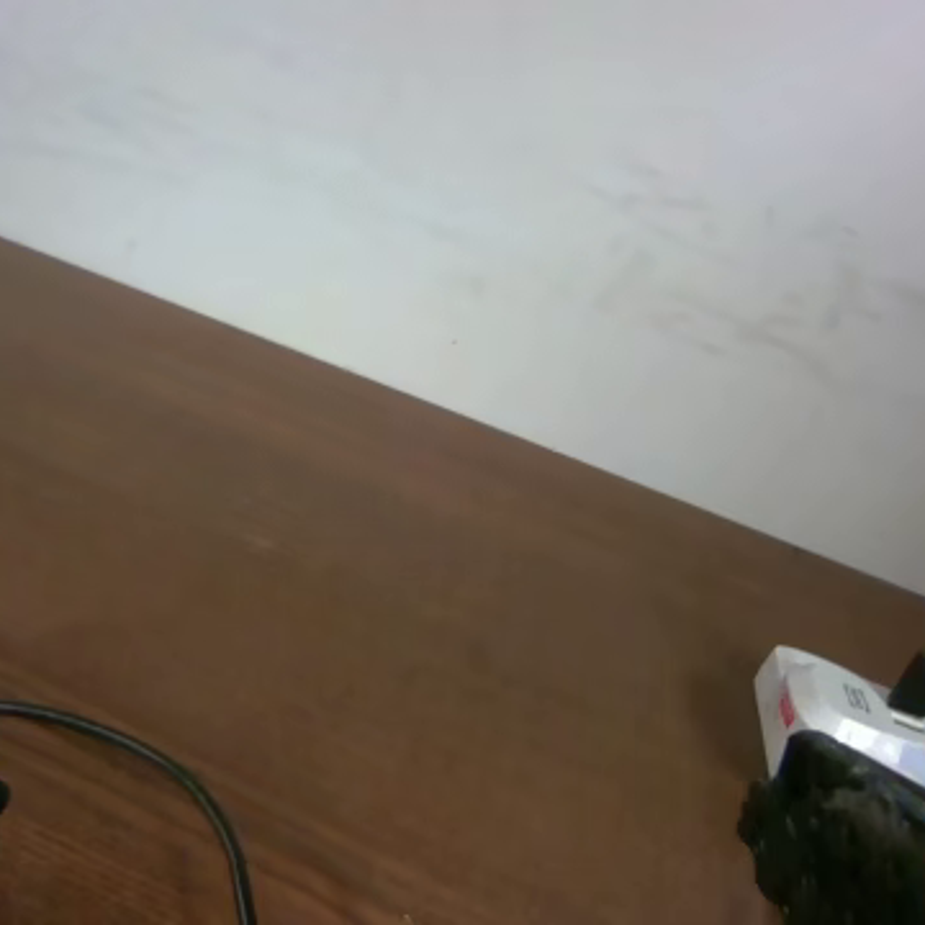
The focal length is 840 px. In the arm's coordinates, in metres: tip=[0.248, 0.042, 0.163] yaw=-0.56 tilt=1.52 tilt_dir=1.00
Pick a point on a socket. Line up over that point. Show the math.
Socket: pixel (838, 707)
Where the gripper would land: below the picture
Offset right in the picture ~ 0.229 m
Offset up in the picture ~ 0.190 m
Picture right, in the arm's axes = (cos(yaw), sin(yaw)) = (cos(-0.56), sin(-0.56)) = (0.847, -0.531)
Picture up, in the arm's axes = (-sin(yaw), cos(yaw)) = (0.531, 0.847)
Move = offset right * picture right + offset up * picture up = 0.229 * (0.847, -0.531) + 0.190 * (0.531, 0.847) = (0.295, 0.039) m
Goal = tip + move = (0.248, 0.042) + (0.295, 0.039) = (0.543, 0.081) m
Length of the move = sqrt(0.295**2 + 0.039**2) = 0.298 m
Lined up to begin with (within 0.02 m)? 0.298 >= 0.02, so no
